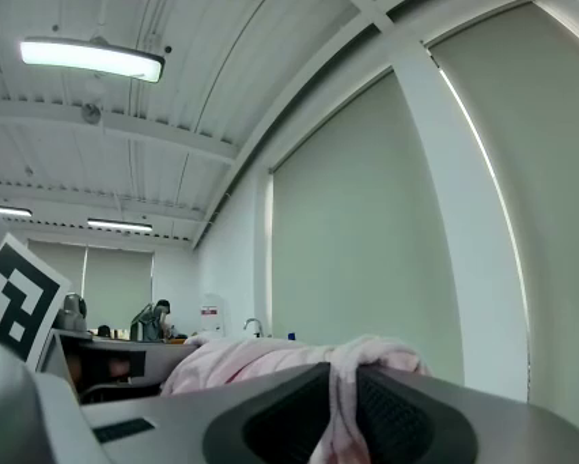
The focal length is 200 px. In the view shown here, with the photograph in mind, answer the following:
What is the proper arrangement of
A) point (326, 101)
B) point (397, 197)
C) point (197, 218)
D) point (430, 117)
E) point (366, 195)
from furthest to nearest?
point (197, 218), point (326, 101), point (366, 195), point (397, 197), point (430, 117)

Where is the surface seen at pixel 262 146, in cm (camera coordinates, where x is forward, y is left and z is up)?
(232.8, 31.5, 95.6)

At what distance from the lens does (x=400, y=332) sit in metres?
0.77

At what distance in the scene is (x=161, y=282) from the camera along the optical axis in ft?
16.00

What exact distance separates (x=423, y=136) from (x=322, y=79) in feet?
3.83

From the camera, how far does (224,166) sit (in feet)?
9.50

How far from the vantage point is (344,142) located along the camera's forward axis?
4.581 ft

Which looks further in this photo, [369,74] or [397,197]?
[369,74]

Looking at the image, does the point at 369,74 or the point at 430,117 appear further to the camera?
the point at 369,74

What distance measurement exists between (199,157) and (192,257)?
138.00 inches

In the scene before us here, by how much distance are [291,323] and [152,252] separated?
4.90 meters

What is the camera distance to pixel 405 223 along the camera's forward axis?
34.48 inches

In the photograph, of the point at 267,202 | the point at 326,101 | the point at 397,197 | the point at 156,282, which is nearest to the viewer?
the point at 397,197

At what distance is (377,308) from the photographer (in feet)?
2.99

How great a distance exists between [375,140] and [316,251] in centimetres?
81.6

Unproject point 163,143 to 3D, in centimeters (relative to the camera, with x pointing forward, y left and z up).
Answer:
(210.0, 135.2, 94.7)

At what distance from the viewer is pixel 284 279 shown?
67.76 inches

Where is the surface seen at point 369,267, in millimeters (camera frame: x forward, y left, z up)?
(1010, -412, -182)

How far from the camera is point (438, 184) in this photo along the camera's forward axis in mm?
651

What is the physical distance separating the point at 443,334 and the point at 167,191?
13.029 ft

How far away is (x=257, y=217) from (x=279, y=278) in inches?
26.48

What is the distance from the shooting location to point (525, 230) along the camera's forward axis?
427mm

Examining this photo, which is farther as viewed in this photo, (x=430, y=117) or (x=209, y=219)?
(x=209, y=219)
